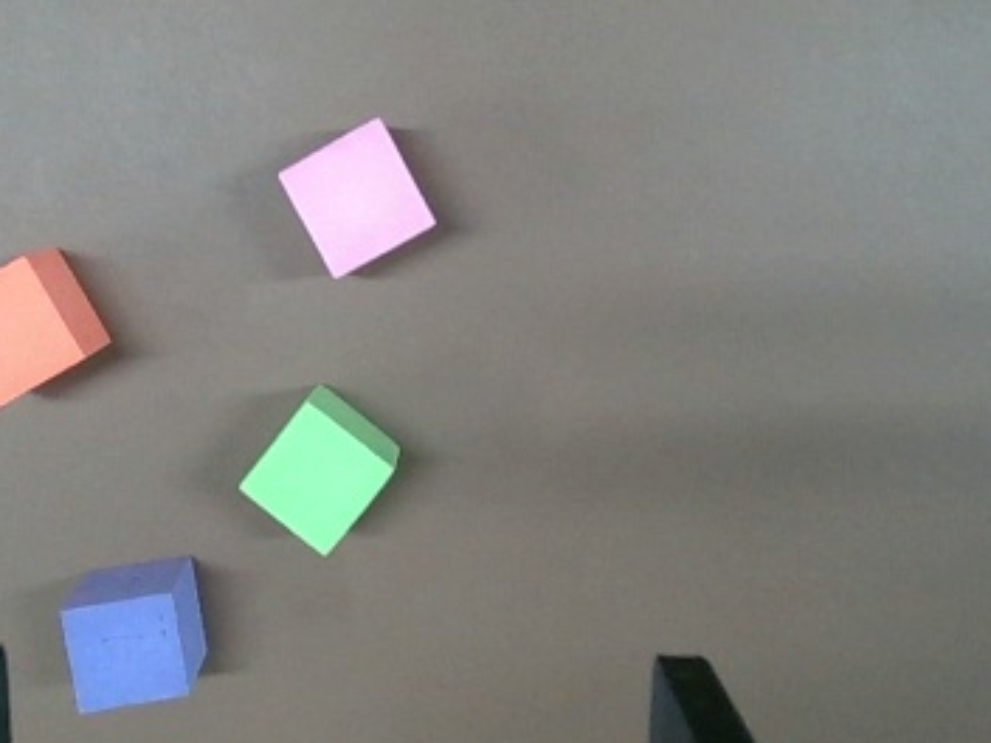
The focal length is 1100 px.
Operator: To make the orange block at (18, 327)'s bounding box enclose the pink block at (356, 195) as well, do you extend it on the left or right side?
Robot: right
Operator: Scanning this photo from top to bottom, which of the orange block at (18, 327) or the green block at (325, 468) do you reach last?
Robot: the green block
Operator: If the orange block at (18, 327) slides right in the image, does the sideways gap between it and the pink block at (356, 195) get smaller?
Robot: yes
